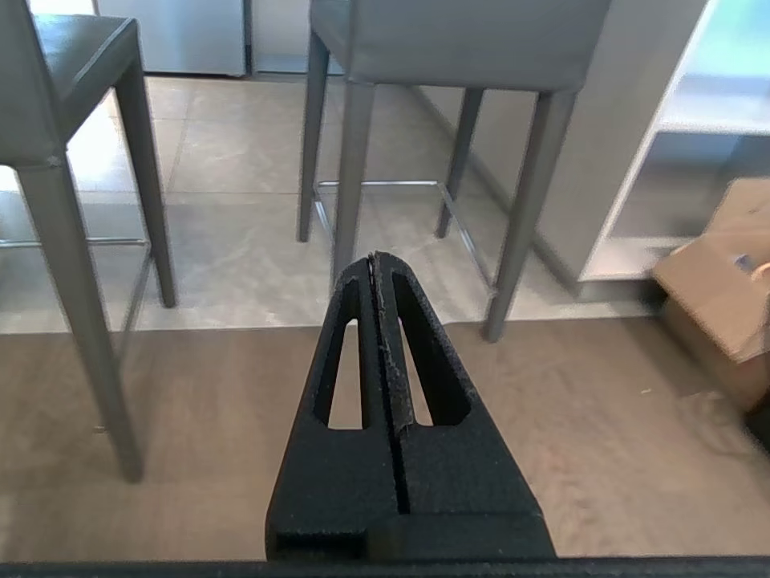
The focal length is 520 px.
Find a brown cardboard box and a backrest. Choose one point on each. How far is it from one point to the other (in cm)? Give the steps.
Brown cardboard box: at (765, 219), depth ≈ 112.9 cm
Backrest: at (516, 45), depth ≈ 76.2 cm
Gap across the image ≈ 71.1 cm
Depth gap = 112.9 − 76.2 = 36.7 cm
Distance = √(gap across the image² + depth gap²) = √(71.1² + 36.7²) = 80.0 cm
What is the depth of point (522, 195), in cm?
94.3
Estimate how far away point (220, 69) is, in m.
2.406
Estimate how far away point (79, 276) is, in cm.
57.3
